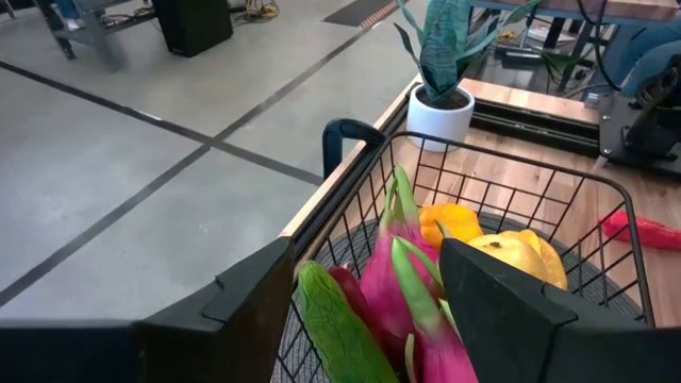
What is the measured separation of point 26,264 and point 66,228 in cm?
19.8

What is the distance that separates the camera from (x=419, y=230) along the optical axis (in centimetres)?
32.7

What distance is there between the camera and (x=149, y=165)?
1839 mm

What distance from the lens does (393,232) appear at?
12.26 inches

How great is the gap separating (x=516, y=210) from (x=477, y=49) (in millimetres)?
214

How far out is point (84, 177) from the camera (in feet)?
5.850

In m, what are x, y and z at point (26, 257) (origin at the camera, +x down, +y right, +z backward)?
(0.264, -1.321, -1.423)

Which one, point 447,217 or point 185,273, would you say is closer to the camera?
point 447,217

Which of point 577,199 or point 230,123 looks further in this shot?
point 230,123

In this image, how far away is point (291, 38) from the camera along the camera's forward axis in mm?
3118

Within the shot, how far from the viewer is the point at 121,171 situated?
1.806 meters

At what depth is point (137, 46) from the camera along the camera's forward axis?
3.032 metres

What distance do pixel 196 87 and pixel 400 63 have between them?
1555 mm

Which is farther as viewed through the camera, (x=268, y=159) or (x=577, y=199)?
(x=268, y=159)

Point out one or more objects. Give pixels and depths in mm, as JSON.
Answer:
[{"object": "cucumber", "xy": [335, 318], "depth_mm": 227}]

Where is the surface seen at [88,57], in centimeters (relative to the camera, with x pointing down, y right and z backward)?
(-115.0, -213.3, -286.5)

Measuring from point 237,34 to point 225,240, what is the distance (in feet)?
8.147

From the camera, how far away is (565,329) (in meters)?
0.057
